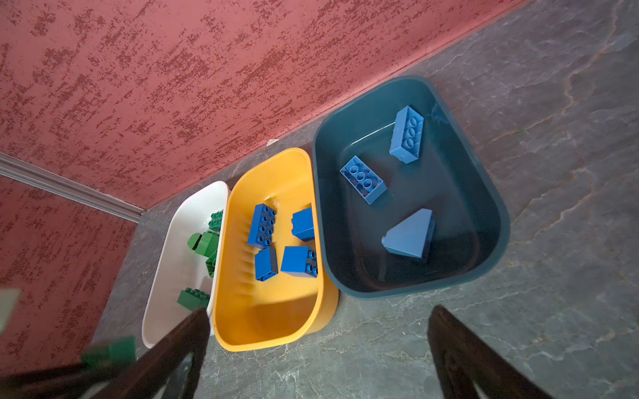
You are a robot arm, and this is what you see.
**How much further from the lens than the spot at pixel (239, 344) is the spot at pixel (316, 154), in m? Reply in plain English.**
Estimated 0.062 m.

**Between the spot at pixel (328, 269) and the teal tub @ (397, 289), which is further from where the shot was taken? Reply in plain English.**
It's the spot at pixel (328, 269).

**Looking at this photo, what's the depth of the spot at pixel (415, 176), in m? Reply in plain English.**
0.287 m or so.

**The spot at pixel (110, 17) and the spot at pixel (454, 304): which of them is farther from the lens? Reply in plain English.**
I'd go with the spot at pixel (110, 17).

